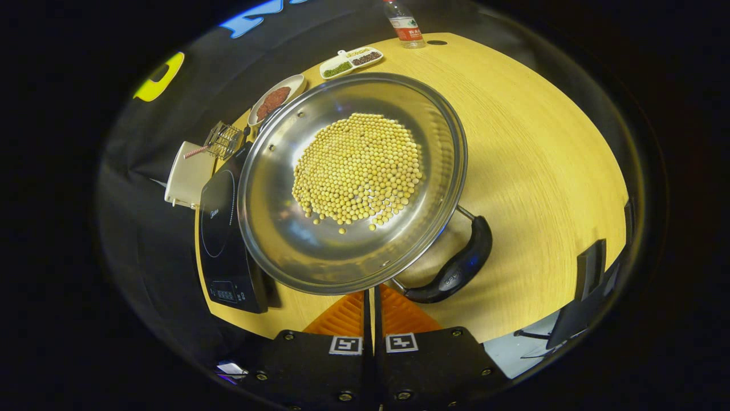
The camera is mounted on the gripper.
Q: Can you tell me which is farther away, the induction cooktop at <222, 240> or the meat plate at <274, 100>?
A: meat plate
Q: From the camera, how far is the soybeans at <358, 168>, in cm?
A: 20.2
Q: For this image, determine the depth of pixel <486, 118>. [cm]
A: 18.8
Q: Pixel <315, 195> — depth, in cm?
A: 21.7
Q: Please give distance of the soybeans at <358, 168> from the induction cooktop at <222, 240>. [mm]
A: 278
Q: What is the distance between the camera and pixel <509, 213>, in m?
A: 0.156
